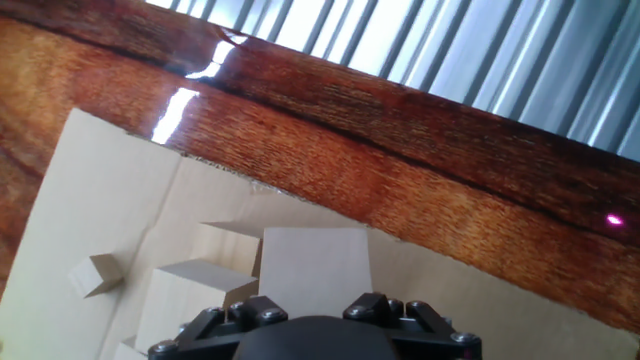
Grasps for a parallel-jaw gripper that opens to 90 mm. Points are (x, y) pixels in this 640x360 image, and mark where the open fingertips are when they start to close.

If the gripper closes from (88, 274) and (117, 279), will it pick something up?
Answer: No

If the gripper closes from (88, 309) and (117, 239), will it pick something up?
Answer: Yes

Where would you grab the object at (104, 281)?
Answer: [[83, 310], [122, 238]]

